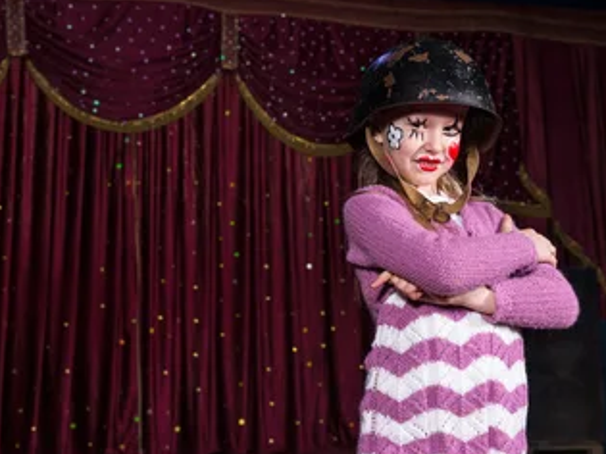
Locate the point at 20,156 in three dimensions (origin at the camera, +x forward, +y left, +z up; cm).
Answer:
(400, 146, 36)

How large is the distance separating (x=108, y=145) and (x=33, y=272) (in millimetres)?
766

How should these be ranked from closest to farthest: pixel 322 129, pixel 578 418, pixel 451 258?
pixel 451 258, pixel 578 418, pixel 322 129

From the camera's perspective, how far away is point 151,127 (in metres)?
4.16

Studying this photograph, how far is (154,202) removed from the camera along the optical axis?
419cm

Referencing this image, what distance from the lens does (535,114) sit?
4.87 m

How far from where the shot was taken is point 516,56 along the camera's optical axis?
488cm

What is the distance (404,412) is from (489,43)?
4076mm

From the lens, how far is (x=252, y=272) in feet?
14.3

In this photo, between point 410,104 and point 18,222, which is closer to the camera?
point 410,104

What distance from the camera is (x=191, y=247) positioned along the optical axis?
422 cm

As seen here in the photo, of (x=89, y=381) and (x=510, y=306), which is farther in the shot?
(x=89, y=381)

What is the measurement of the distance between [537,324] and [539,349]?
256 cm

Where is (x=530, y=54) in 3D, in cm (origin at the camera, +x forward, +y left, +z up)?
(491, -140, 106)

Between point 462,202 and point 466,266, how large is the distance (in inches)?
8.0

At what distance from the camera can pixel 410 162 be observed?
1253 mm

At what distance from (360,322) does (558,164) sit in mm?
1588

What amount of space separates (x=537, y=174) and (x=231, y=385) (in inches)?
87.6

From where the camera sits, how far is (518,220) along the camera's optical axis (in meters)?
4.86

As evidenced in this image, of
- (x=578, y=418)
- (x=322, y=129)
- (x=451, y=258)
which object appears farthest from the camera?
(x=322, y=129)

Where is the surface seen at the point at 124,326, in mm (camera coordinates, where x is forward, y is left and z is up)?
(4086, 929, -512)

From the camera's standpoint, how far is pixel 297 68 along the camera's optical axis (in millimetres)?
4472

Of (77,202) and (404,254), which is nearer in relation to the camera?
(404,254)
